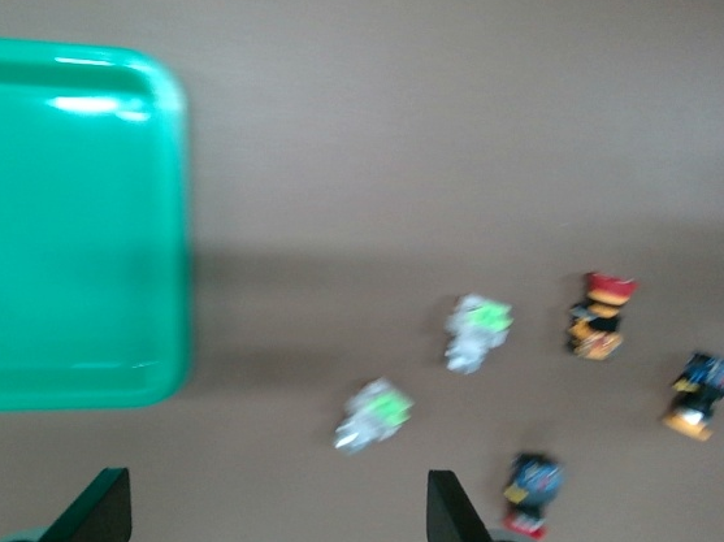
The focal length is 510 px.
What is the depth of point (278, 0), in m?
0.38
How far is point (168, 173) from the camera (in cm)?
37.4
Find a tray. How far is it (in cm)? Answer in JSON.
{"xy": [24, 221], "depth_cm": 38.5}
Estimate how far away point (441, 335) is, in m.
0.46
